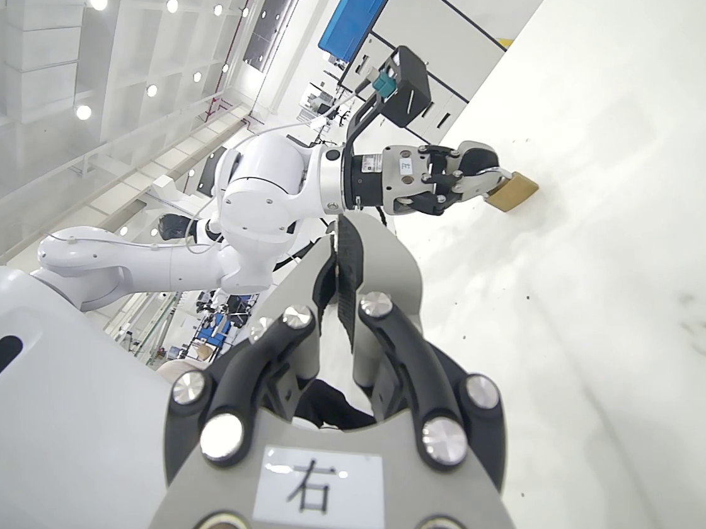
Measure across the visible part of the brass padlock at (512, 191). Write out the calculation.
Real size: about 4.2 cm
Edge pixels: (495, 207), (528, 179)
Size in pixels = sqrt((528 - 495)^2 + (207 - 179)^2) = 43 px
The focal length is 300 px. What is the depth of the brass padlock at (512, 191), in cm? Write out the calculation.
Distance from the camera = focal length * real size / size in pixels = 300 * 4.2 / 43 = 29.3 cm
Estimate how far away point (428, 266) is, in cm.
42.0
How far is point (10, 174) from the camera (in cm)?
311.2
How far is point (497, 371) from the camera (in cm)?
25.1
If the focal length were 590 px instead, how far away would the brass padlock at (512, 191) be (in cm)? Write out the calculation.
Distance from the camera = focal length * real size / size in pixels = 590 * 4.2 / 43 = 57.6 cm
